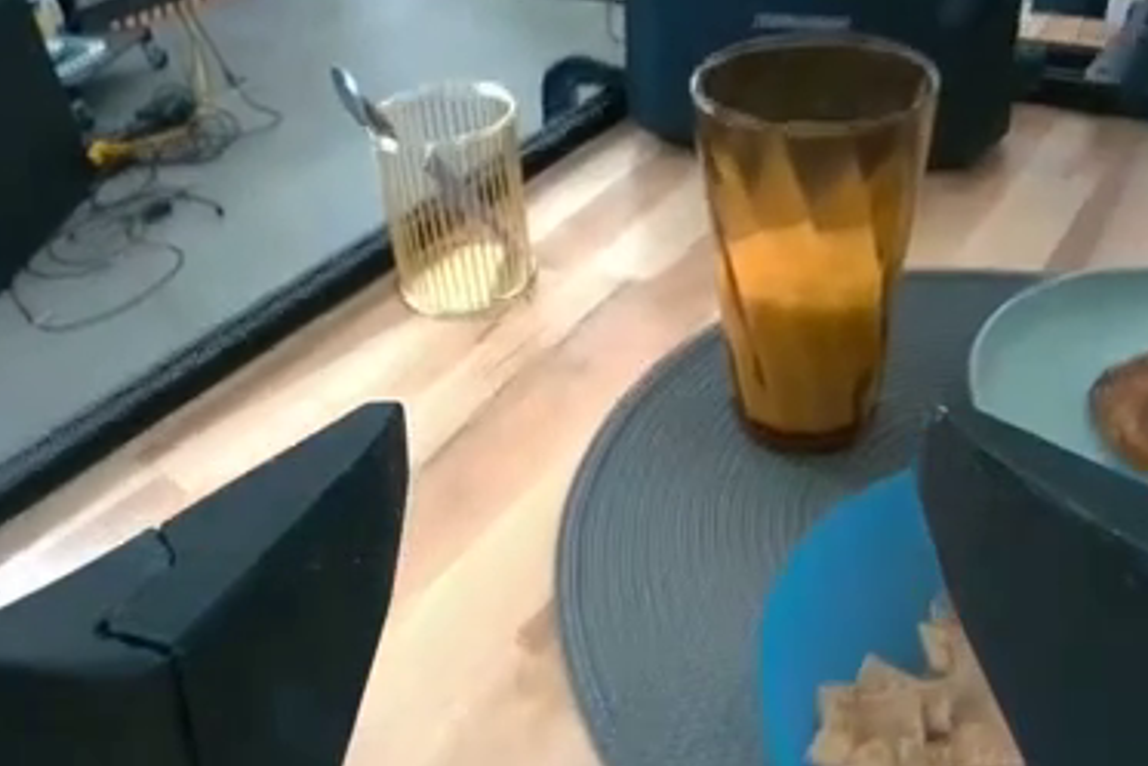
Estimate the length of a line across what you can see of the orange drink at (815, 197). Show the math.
True size ≈ 17.4 cm
Edge pixels: (815, 35), (815, 450)
Apparent size = 450 - 35 = 415 px
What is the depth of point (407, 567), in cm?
40.1
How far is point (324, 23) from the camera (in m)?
3.87
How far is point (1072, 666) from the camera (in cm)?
7.9
